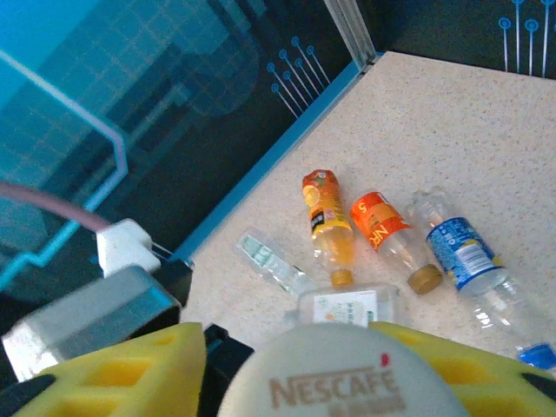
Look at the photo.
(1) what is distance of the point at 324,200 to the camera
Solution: 535 mm
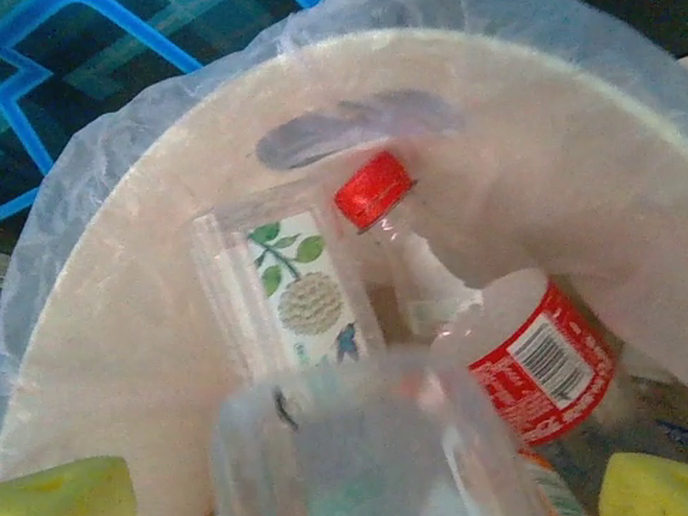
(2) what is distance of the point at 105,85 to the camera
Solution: 448 mm
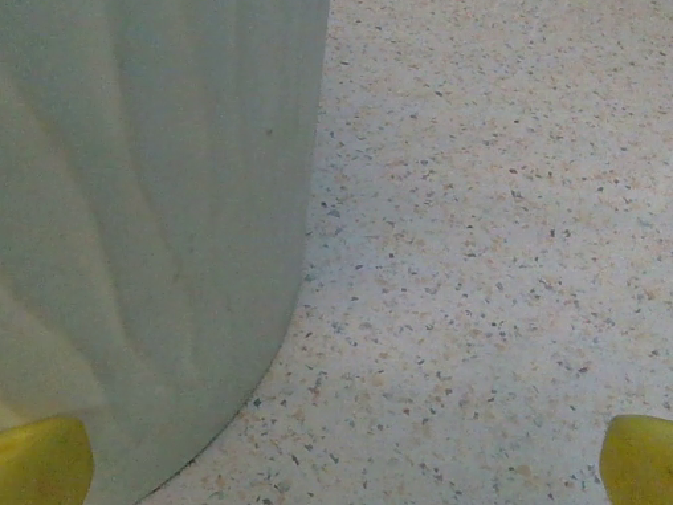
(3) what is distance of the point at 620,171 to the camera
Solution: 250 mm
